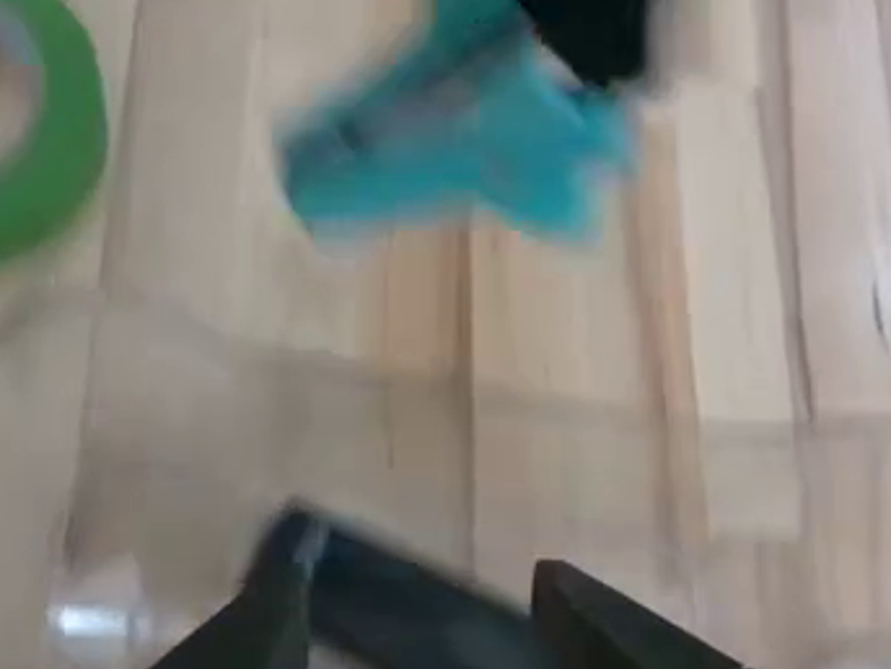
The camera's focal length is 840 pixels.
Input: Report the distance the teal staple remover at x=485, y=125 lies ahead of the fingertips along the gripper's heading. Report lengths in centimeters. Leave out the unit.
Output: 3
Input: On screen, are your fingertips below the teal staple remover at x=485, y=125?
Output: yes
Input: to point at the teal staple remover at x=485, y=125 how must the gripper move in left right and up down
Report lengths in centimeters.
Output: right by 1 and up by 6
